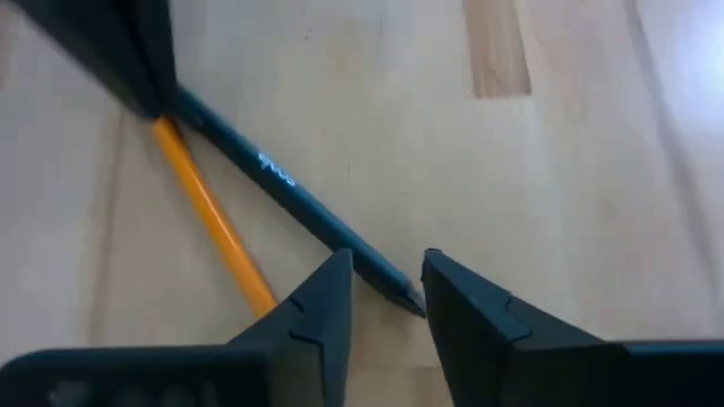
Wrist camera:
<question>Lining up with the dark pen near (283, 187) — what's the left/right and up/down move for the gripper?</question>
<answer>left: 3.9 cm, then up: 1.3 cm</answer>
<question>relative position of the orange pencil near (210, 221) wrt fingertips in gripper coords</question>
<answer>left: 6.6 cm, then up: 0.1 cm, then forward: 3.0 cm</answer>
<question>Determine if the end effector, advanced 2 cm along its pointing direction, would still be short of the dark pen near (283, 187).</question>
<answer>yes</answer>
